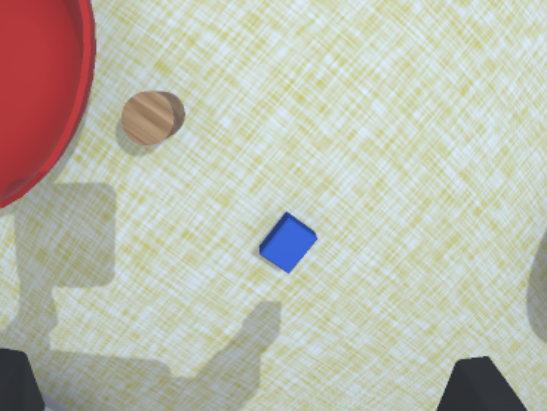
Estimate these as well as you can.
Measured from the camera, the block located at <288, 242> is 188 millimeters away.
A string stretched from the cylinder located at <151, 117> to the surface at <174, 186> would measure 46 millimeters.
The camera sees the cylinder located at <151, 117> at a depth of 153 millimeters.
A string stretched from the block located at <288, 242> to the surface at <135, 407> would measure 158 millimeters.
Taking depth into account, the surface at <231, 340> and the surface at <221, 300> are 27 millimeters apart.
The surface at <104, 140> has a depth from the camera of 181 millimeters.
